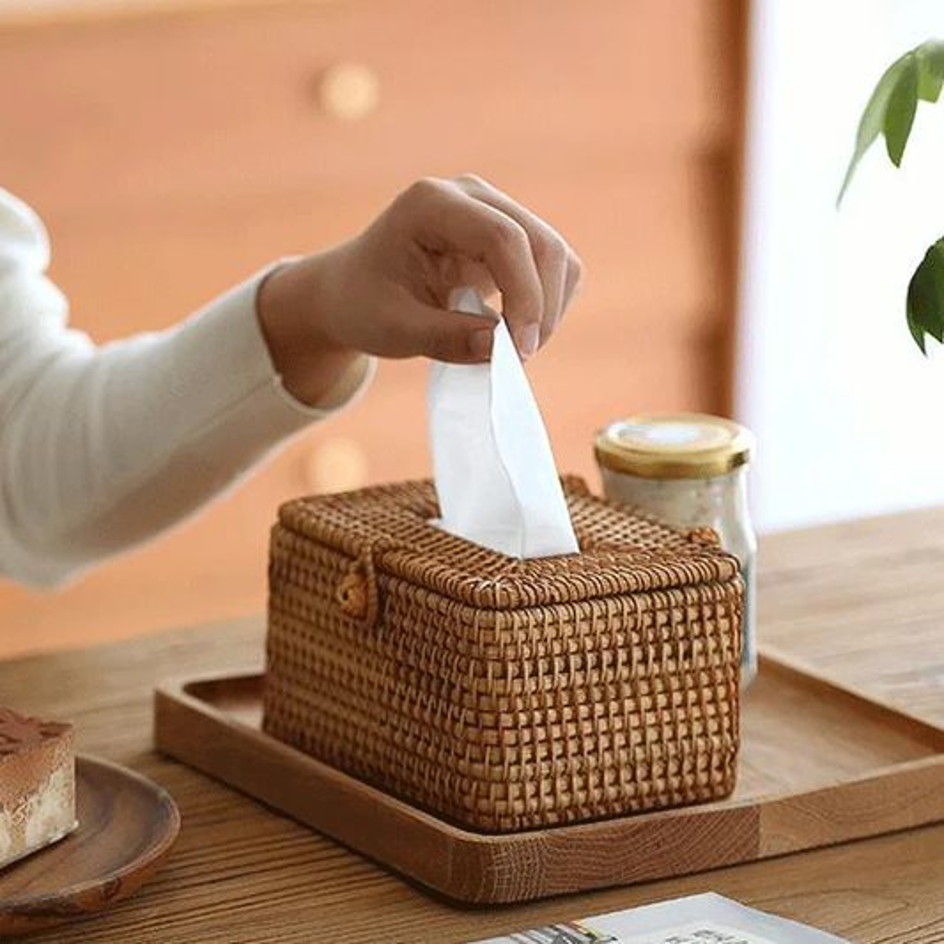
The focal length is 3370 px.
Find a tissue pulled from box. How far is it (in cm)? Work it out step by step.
Pixel: (495, 452)
Edge pixels: (456, 293), (523, 555)
Apparent size = sqrt((523 - 456)**2 + (555 - 293)**2) = 270 px
Physical size ~ 10.3 cm
Distance from the camera = focal length * physical size / apparent size = 3370 * 10.3 / 270 = 128.6 cm
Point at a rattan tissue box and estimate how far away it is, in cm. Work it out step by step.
Pixel: (505, 661)
Edge pixels: (271, 622), (735, 696)
Apparent size = sqrt((735 - 271)**2 + (696 - 622)**2) = 470 px
Physical size ~ 17.8 cm
Distance from the camera = focal length * physical size / apparent size = 3370 * 17.8 / 470 = 127.6 cm
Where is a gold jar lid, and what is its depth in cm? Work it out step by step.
Pixel: (673, 445)
Edge pixels: (594, 447), (753, 445)
Apparent size = sqrt((753 - 594)**2 + (447 - 445)**2) = 159 px
Physical size ~ 6.6 cm
Distance from the camera = focal length * physical size / apparent size = 3370 * 6.6 / 159 = 139.9 cm
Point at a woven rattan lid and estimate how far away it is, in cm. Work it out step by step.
Pixel: (500, 574)
Edge pixels: (280, 521), (737, 571)
Apparent size = sqrt((737 - 280)**2 + (571 - 521)**2) = 460 px
Physical size ~ 17.6 cm
Distance from the camera = focal length * physical size / apparent size = 3370 * 17.6 / 460 = 128.9 cm
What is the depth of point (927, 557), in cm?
166.2
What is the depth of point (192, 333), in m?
1.586
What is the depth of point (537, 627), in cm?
124.2
